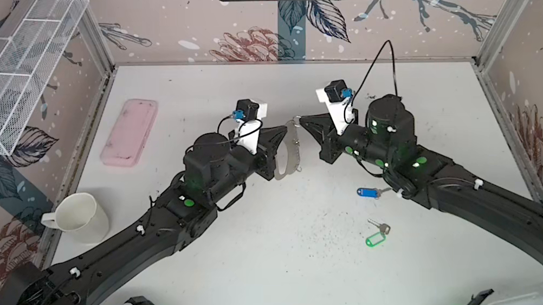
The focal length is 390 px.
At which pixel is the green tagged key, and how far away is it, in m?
(375, 239), 0.883 m
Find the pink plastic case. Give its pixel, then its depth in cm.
(124, 146), 103.0 cm
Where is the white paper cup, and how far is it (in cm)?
(77, 209), 82.8 cm
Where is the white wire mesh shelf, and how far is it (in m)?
(37, 37), 0.879 m
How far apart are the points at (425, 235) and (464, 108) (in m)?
0.419
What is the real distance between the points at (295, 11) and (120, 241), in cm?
83.0
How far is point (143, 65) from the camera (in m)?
1.292
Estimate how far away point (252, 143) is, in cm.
68.7
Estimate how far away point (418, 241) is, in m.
0.881
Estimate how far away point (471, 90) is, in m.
1.171
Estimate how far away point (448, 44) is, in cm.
123.6
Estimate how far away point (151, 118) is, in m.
1.096
